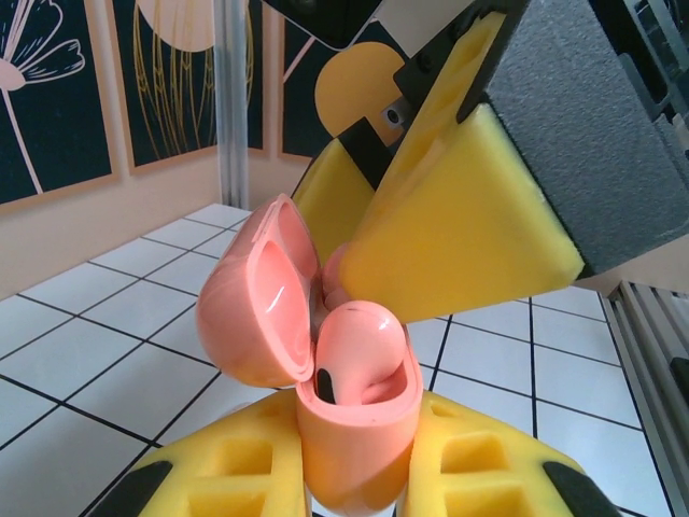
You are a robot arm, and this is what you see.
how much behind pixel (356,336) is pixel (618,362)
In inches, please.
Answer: 16.8
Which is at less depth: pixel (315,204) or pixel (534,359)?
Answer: pixel (315,204)
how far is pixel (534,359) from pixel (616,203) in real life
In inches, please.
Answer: 18.3
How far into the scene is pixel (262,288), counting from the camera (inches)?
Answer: 2.5
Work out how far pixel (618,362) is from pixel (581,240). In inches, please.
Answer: 20.6
